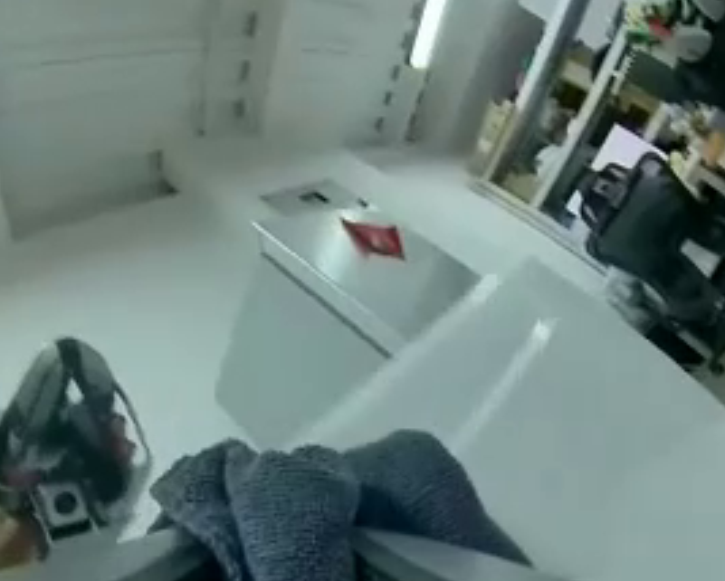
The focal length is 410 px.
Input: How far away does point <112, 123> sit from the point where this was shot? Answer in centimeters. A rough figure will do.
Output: Its depth is about 163 cm.
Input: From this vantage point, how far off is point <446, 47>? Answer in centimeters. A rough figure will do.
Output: It's 316 cm away.
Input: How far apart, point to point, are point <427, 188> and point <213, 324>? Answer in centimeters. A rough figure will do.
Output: Just about 183 cm.
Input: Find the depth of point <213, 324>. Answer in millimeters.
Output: Around 1380 mm.
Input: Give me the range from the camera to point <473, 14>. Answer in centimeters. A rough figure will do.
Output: Somewhere near 295 cm.
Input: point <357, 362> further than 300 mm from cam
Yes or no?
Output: yes
